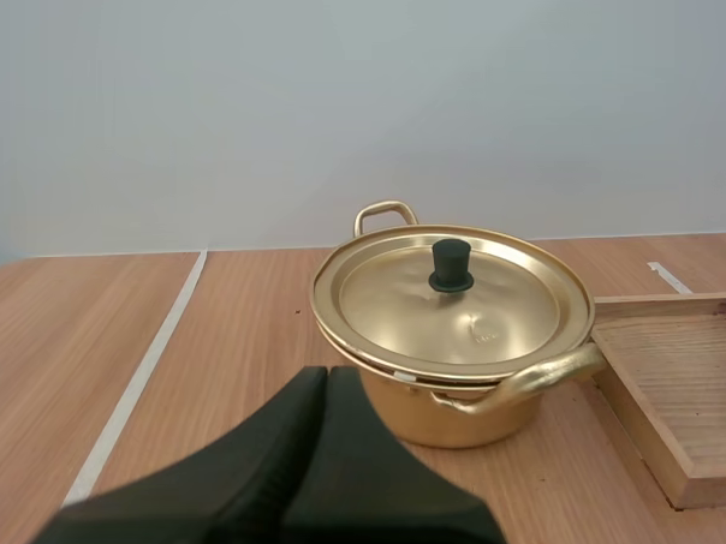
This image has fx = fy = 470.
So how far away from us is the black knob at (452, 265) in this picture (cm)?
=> 27.3 cm
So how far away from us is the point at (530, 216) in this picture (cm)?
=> 48.8 cm
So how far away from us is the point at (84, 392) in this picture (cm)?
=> 32.7 cm
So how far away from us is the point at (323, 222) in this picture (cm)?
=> 48.7 cm
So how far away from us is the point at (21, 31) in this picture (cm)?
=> 39.1 cm
